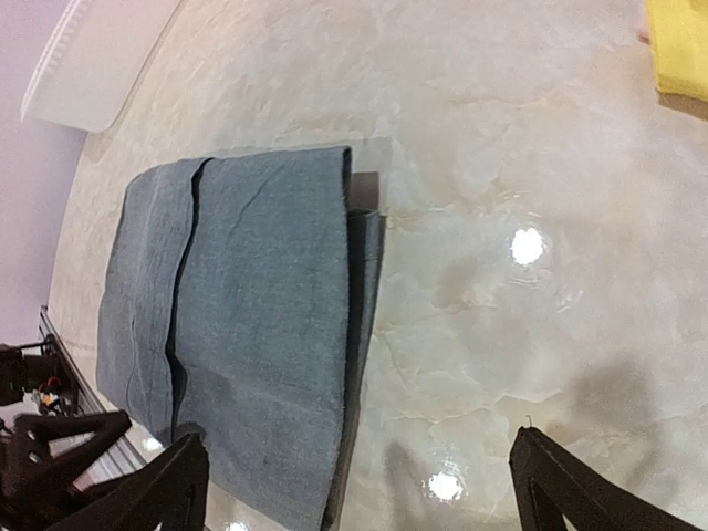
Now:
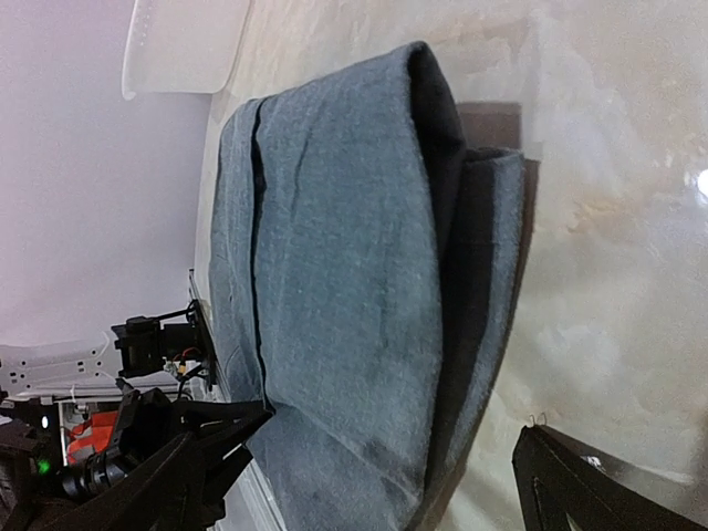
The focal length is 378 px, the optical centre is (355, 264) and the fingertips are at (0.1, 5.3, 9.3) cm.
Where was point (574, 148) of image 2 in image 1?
[392, 189]
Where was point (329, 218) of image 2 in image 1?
[267, 238]
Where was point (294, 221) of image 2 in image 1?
[231, 243]
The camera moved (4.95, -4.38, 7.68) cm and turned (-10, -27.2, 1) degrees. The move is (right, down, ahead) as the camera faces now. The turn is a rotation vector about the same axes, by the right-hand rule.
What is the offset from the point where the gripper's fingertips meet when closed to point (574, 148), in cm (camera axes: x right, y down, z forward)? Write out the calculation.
In image 1: (392, 189)
Lens distortion: too large to triangulate
Depth ≈ 8.6 cm
Right of the camera ≈ 5.8 cm
Down from the camera ≈ -3.1 cm
From the fingertips = (right, down, depth) - fingertips = (5.8, -3.1, 8.6) - (0.1, 5.3, 9.3) = (5.7, -8.4, -0.7) cm
Between the fingers? no
